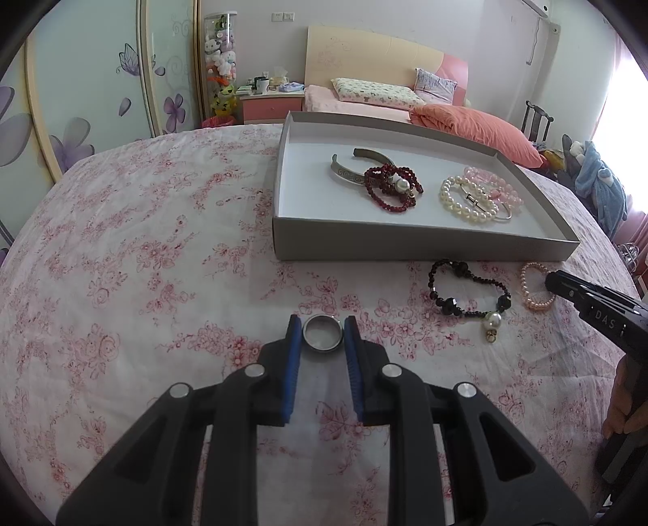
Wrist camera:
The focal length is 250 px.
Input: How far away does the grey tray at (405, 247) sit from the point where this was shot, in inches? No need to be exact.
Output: 6 inches
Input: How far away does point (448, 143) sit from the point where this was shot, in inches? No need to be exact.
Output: 11 inches
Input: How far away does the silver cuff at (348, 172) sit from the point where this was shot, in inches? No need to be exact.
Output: 8 inches
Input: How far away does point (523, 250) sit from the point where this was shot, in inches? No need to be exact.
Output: 6 inches
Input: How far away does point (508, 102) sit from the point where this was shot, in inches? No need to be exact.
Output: 69 inches
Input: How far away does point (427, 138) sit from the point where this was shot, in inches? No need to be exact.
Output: 11 inches
